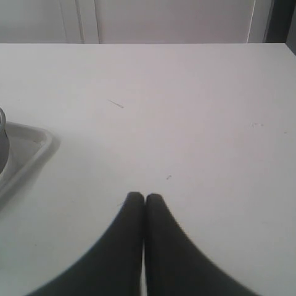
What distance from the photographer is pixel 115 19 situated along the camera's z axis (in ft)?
2.716

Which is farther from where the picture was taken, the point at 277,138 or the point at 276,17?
the point at 276,17

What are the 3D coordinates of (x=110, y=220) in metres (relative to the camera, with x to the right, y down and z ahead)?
(-0.037, 0.072, 0.307)

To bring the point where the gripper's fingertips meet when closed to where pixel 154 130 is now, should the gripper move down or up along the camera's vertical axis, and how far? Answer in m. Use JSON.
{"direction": "up", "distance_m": 0.051}

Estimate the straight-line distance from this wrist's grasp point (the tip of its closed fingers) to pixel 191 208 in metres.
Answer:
0.206

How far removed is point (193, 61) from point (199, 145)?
271mm

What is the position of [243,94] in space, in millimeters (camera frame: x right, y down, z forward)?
(157, -88, 503)

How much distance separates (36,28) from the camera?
0.845 metres

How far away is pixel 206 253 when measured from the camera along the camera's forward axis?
0.916 feet

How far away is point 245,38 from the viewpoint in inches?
33.34

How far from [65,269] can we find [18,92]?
0.352m

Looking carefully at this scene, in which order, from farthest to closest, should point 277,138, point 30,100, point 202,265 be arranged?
point 30,100
point 277,138
point 202,265

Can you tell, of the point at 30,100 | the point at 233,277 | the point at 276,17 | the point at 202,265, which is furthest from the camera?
the point at 276,17

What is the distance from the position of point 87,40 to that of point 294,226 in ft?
2.472

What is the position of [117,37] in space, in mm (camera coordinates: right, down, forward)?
(-87, -315, 858)

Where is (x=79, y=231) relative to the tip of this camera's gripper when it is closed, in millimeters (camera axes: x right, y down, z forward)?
(-65, 54, 177)

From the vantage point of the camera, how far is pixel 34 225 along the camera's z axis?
30.4 cm

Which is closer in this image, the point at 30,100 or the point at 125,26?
the point at 30,100

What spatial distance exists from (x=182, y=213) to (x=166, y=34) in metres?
0.659

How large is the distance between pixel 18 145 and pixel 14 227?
0.435 ft

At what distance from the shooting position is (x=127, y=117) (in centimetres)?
45.3

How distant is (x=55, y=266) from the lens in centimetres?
27.1

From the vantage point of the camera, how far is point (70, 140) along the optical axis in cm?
41.1

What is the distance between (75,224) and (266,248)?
0.180 m

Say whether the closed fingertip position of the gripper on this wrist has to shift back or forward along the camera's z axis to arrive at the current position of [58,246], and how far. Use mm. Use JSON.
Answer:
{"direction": "forward", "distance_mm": 165}

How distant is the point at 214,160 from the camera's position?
377mm

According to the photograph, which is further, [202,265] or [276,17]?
[276,17]
